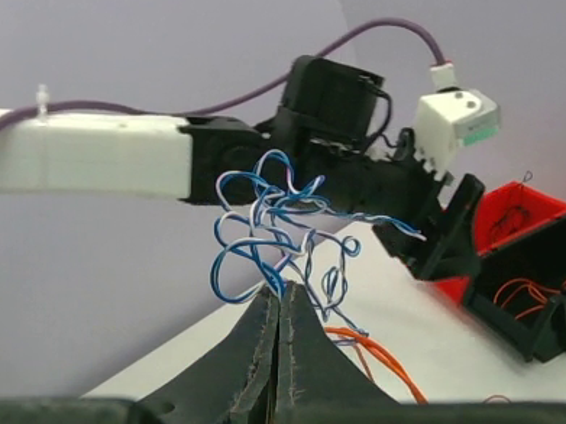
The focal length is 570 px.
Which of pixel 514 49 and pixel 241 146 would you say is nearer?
pixel 241 146

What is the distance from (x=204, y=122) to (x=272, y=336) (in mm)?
336

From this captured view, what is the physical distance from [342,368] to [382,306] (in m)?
0.680

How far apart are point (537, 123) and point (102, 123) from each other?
22.68 inches

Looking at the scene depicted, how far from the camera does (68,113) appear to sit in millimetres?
409

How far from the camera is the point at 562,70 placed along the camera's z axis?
676 millimetres

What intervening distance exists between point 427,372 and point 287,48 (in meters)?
0.538

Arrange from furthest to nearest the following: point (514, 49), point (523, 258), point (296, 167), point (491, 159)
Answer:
point (491, 159) → point (514, 49) → point (523, 258) → point (296, 167)

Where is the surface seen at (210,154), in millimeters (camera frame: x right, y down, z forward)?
(-51, -41, 408)

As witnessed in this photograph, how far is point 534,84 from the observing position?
0.717m

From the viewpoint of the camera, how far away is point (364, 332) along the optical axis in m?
0.703

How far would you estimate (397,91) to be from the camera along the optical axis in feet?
3.050

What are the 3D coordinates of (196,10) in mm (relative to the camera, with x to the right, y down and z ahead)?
(-121, -282, 813)

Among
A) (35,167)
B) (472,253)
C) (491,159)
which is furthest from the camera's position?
(491,159)

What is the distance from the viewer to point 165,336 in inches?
34.23

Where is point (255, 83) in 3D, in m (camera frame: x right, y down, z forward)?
(-0.041, -0.196, 0.881)

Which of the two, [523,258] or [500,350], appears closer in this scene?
[500,350]

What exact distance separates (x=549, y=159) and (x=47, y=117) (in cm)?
62.9

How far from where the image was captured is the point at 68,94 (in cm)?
74.3

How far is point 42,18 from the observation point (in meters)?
0.712

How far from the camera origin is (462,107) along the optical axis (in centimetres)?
43.9

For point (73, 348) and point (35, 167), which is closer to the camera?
point (35, 167)

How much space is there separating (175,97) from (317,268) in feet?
1.091
